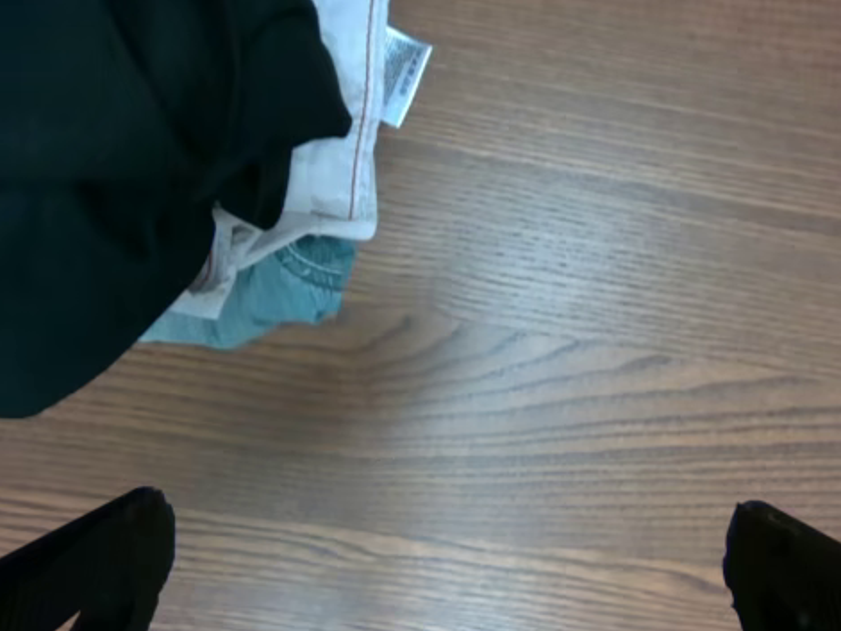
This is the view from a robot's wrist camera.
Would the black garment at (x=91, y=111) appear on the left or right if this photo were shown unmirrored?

left

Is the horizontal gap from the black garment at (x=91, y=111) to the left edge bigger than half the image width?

no

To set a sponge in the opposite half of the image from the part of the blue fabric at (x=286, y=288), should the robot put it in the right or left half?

right

